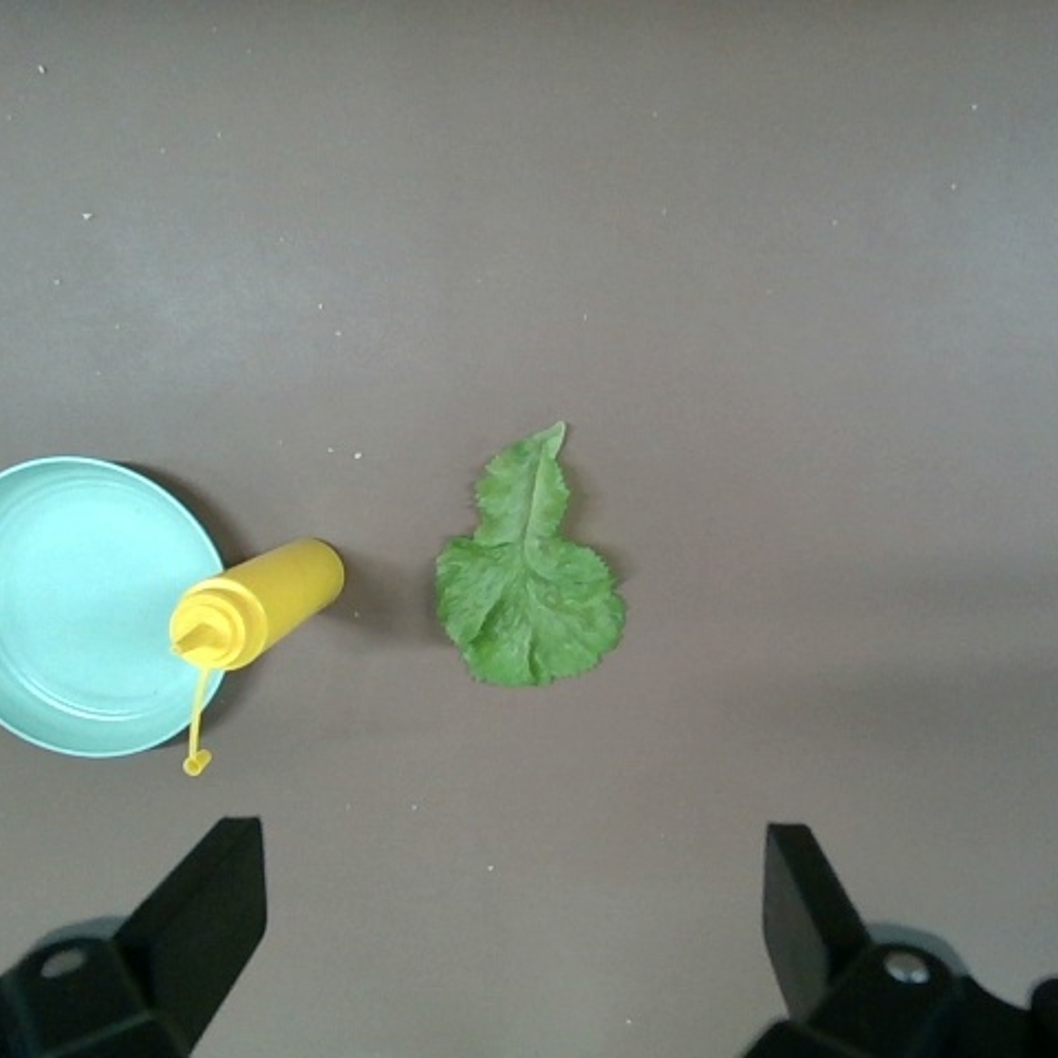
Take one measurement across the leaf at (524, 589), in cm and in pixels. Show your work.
Actual size ≈ 14.4 cm
Edges: (485, 471), (555, 680)
Apparent size = √((555 - 485)² + (680 - 471)²) = 220 px
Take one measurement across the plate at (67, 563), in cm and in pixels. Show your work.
Actual size ≈ 19.7 cm
Edges: (39, 745), (99, 460)
Apparent size = √((99 - 39)² + (745 - 460)²) = 291 px
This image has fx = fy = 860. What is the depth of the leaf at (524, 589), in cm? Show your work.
Depth = focal length × actual size / apparent size = 860 × 14.4 / 220 = 56.3 cm
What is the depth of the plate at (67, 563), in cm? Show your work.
Depth = focal length × actual size / apparent size = 860 × 19.7 / 291 = 58.2 cm
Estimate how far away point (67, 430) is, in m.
0.55
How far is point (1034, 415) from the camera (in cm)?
52.4
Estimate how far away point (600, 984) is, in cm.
59.8
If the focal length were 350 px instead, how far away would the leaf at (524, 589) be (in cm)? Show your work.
Depth = focal length × actual size / apparent size = 350 × 14.4 / 220 = 22.9 cm
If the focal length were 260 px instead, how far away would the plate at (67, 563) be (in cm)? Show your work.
Depth = focal length × actual size / apparent size = 260 × 19.7 / 291 = 17.6 cm
